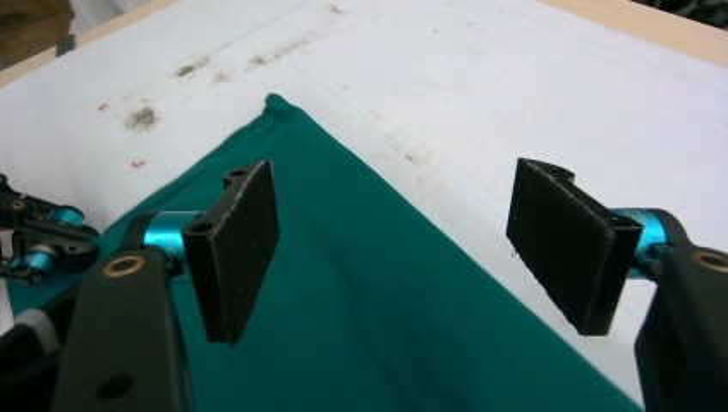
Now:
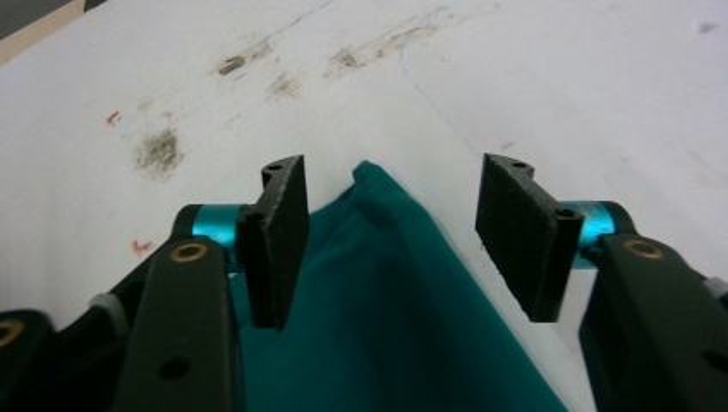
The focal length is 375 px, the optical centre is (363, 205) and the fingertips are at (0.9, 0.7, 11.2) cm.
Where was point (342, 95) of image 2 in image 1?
[258, 77]
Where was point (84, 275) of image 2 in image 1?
[101, 184]
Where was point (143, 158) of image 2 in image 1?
[130, 123]
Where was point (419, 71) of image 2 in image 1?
[301, 62]
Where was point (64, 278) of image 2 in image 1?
[86, 189]
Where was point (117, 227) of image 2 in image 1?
[119, 159]
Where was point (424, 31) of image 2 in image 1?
[302, 43]
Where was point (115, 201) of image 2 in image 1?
[114, 147]
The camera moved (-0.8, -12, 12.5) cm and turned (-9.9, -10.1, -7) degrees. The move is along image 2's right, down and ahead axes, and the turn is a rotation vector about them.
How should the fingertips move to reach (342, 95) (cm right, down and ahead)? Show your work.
In image 1: (258, 77)
Lens distortion: small
Without the rotation = (258, 77) rotated by (9.9, 10.1, 7) degrees = (342, -4)
Parallax in y = -4 - 95 = -99 px
Pixels from centre = -4 - 205 = -209 px
Depth = (focal length × move down - pixels from centre × move ahead) / parallax = (375 × (-12) - (-209) × 12.5) / (-99) = (-4500 - (-2612.5)) / (-99) = -1887.5 / (-99) = 19.1 cm
Right of the camera = (x - centre x) × depth / focal length = (342 - 363) × 19.1 / 375 = -1.1 cm
Down from the camera = (y - centre y) × depth / focal length = (95 - 205) × 19.1 / 375 = -5.6 cm
Offset = (right, down, depth) - fingertips = (-1.1, -5.6, 19.1) - (0.9, 0.7, 11.2) = (-2.0, -6.3, 7.9) cm
Between the fingers? no
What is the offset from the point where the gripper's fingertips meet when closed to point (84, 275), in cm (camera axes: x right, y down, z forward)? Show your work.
In image 1: (101, 184)
Lens distortion: small
Without the rotation = (101, 184) rotated by (9.9, 10.1, 7) degrees = (191, 97)
Parallax in y = 97 - 275 = -178 px
Pixels from centre = 97 - 205 = -108 px
Depth = (focal length × move down - pixels from centre × move ahead) / parallax = (375 × (-12) - (-108) × 12.5) / (-178) = (-4500 - (-1350)) / (-178) = -3150 / (-178) = 17.7 cm
Right of the camera ≈ -13.3 cm
Down from the camera ≈ 3.4 cm
Offset = (right, down, depth) - fingertips = (-13.3, 3.4, 17.7) - (0.9, 0.7, 11.2) = (-14.2, 2.7, 6.5) cm
Between the fingers? no
